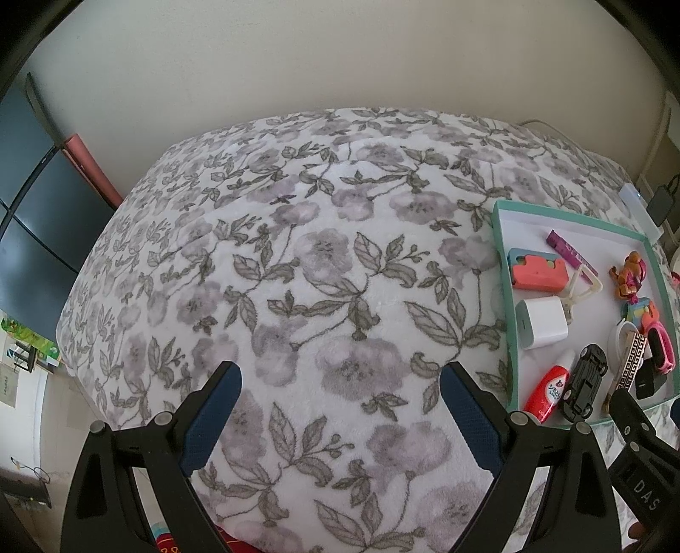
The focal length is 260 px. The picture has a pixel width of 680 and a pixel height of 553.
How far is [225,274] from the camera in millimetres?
301

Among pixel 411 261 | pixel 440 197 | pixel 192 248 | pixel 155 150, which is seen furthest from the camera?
pixel 155 150

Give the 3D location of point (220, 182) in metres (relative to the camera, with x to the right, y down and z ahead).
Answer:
(-0.216, -0.200, 0.413)

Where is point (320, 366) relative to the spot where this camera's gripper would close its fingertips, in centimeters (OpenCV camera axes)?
(-1.6, 3.2, 9.6)

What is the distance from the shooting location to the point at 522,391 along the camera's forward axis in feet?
0.570

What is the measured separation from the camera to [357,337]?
0.766ft

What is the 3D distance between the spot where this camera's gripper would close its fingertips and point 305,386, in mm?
107

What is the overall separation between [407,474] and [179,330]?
29.2 cm

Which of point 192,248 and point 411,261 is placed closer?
point 411,261

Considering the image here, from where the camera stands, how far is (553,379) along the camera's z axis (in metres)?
0.154

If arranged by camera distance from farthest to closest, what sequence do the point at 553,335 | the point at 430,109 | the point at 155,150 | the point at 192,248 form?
the point at 155,150 > the point at 430,109 > the point at 192,248 > the point at 553,335

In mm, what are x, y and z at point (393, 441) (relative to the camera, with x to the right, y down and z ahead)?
(45, 121, 184)

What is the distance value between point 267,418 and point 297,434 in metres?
0.032

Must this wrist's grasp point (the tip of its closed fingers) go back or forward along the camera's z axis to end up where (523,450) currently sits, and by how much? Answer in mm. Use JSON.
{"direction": "back", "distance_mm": 80}

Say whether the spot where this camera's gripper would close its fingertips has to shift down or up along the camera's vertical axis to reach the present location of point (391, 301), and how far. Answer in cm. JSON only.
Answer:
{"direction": "up", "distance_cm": 2.6}

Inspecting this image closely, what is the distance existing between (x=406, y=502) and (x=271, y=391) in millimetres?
156

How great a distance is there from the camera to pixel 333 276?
0.268 m

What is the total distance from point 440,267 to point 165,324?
0.337 m

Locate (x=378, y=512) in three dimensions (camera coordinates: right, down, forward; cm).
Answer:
(3.3, 17.9, 15.5)

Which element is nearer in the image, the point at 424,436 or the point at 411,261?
the point at 424,436

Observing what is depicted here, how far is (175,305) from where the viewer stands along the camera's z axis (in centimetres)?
29.7

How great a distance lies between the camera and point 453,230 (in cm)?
26.5

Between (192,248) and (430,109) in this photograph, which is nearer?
(192,248)

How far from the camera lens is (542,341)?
0.168 m

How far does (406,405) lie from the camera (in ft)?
0.645

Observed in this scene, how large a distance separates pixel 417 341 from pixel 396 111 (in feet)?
1.459

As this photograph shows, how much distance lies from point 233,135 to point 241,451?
2.102 ft
